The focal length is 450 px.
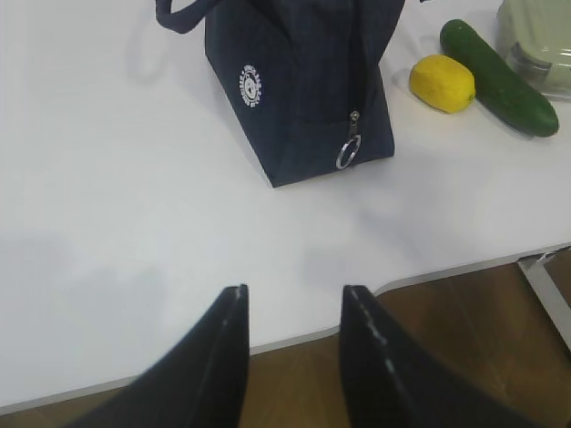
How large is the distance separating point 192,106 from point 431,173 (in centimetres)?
23.2

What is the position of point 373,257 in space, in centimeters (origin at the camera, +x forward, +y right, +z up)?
(35.1, 6.9, -3.4)

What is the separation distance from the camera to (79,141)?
0.408 meters

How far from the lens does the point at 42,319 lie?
0.321 m

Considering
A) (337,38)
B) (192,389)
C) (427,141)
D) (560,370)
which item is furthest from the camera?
(560,370)

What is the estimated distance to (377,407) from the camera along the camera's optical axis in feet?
0.268

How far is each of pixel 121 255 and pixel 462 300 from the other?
953 millimetres

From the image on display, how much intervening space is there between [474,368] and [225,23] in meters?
0.957

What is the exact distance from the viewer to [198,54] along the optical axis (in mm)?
471

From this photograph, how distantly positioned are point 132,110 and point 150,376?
0.393 m

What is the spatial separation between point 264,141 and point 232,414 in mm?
289

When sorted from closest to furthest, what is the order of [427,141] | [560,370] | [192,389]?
[192,389]
[427,141]
[560,370]

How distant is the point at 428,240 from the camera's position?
0.359m

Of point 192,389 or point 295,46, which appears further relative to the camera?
point 295,46

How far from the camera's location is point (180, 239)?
0.356 meters

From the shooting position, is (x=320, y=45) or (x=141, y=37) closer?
(x=320, y=45)

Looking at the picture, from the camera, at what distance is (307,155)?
353mm

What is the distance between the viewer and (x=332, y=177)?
39.0 centimetres

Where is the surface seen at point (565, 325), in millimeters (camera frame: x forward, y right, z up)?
(1059, 653, -259)

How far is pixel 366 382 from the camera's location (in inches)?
3.58

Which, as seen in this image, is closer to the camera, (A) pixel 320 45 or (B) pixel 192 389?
(B) pixel 192 389

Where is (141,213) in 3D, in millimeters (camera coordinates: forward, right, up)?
(368, -118, 0)

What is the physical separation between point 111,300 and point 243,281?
0.096m
